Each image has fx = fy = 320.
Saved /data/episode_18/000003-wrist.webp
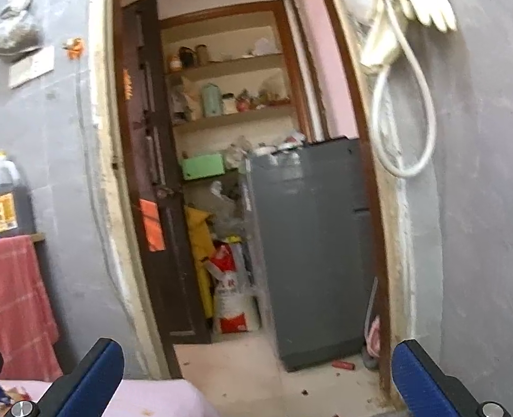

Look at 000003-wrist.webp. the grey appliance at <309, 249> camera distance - 1147 millimetres
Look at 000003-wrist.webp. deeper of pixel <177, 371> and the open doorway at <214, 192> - The open doorway at <214, 192>
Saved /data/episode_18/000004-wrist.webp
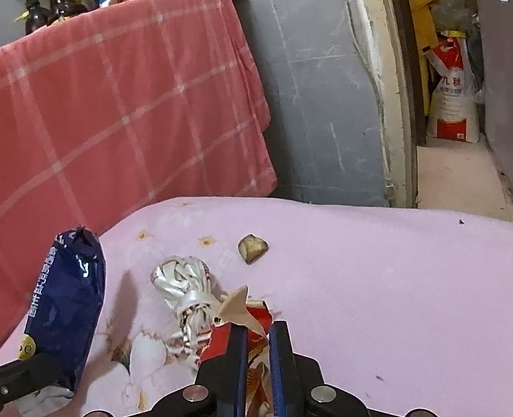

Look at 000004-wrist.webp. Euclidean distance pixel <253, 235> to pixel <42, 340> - 167 millimetres
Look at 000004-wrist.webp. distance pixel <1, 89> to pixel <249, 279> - 285 millimetres
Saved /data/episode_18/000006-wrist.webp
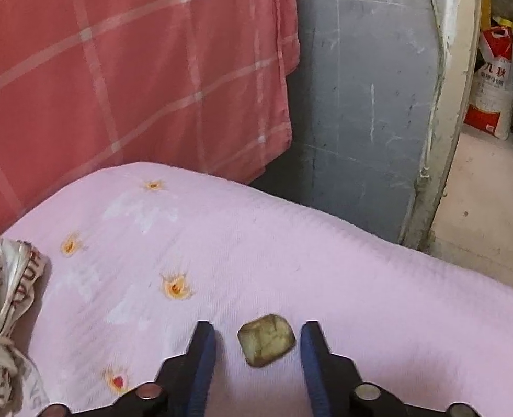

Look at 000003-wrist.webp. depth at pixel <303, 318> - 1157 millimetres
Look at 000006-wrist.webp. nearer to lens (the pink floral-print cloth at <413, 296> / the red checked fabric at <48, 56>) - The pink floral-print cloth
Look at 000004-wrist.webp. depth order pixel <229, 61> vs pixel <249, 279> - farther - Pixel <229, 61>
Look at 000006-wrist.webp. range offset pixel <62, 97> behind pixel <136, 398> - 131 millimetres
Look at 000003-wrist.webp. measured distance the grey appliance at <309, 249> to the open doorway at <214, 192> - 794 millimetres
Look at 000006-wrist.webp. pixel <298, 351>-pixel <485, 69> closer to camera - Pixel <298, 351>
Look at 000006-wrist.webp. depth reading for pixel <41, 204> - 200 millimetres
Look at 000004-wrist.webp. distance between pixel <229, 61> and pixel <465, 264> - 459 millimetres
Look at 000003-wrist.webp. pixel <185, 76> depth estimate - 2023 millimetres
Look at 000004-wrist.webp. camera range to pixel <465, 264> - 166 millimetres
